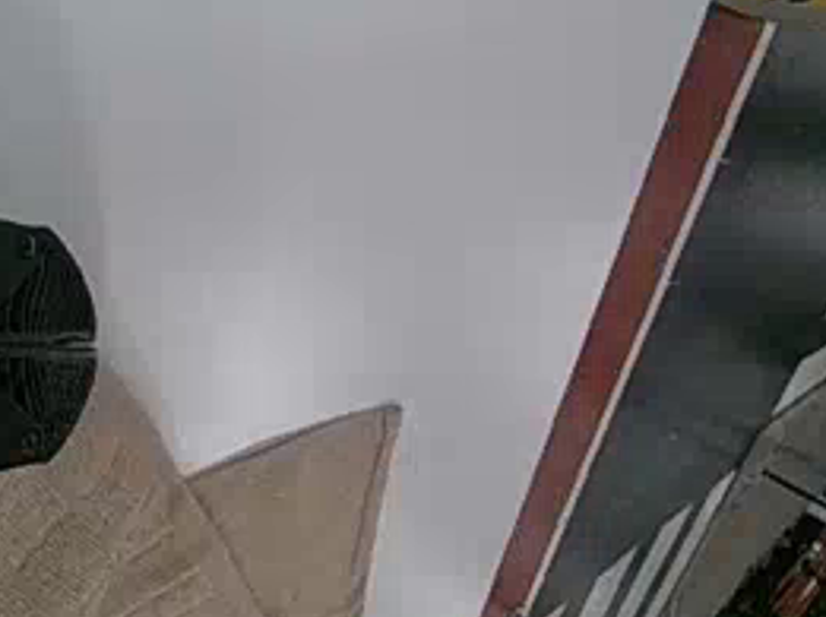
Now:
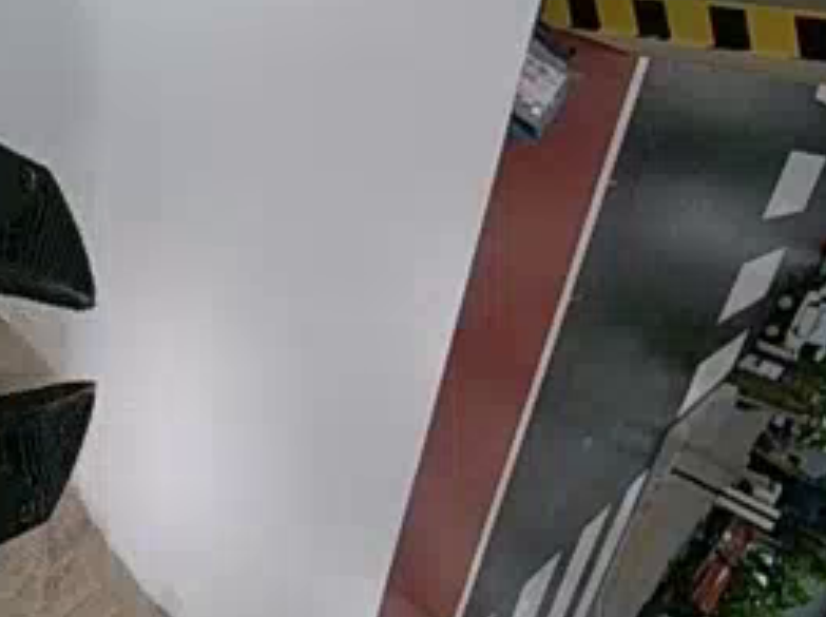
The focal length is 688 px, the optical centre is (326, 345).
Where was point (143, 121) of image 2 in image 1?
[340, 23]
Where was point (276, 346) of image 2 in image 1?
[434, 284]
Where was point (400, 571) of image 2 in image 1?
hidden
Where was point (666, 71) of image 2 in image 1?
[794, 40]
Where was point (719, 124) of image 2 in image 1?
out of view
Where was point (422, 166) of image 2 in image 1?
[595, 99]
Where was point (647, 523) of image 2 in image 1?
[730, 526]
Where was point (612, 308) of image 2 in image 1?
[712, 296]
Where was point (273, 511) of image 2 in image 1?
[410, 460]
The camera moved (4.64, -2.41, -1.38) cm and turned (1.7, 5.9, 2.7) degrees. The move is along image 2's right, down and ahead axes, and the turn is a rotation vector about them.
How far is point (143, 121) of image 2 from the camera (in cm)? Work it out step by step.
Same point in image 1: (340, 23)
Lens distortion: small
Without the rotation = (340, 23) rotated by (-1.7, -5.9, -2.7) degrees = (255, 48)
Disparity in x = 255 − 143 = 112 px
Pixels from centre = 255 − 326 = -71 px
Depth = (focal length × move right − pixels from centre × move ahead) ÷ disparity = (688 × 4.64 − (-71) × (-1.38)) ÷ 112 = (3192.32 − 97.98) ÷ 112 = 3094.34 ÷ 112 = 27.6 cm
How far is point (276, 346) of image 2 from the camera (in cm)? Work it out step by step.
Same point in image 1: (434, 284)
Lens distortion: small
Without the rotation = (434, 284) rotated by (-1.7, -5.9, -2.7) degrees = (360, 302)
Disparity in x = 360 − 276 = 84 px
Pixels from centre = 360 − 326 = 34 px
Depth = (focal length × move right − pixels from centre × move ahead) ÷ disparity = (688 × 4.64 − 34 × (-1.38)) ÷ 84 = (3192.32 − (-46.92)) ÷ 84 = 3239.24 ÷ 84 = 38.6 cm
